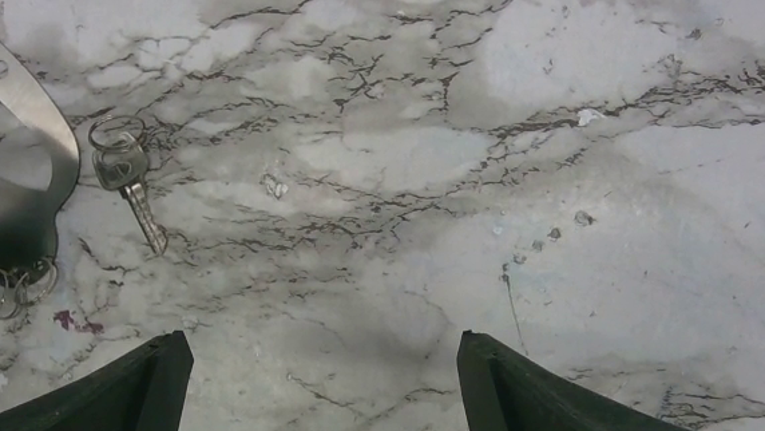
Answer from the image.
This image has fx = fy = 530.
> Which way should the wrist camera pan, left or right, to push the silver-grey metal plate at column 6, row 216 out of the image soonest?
right
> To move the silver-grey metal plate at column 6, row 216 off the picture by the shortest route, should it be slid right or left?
left
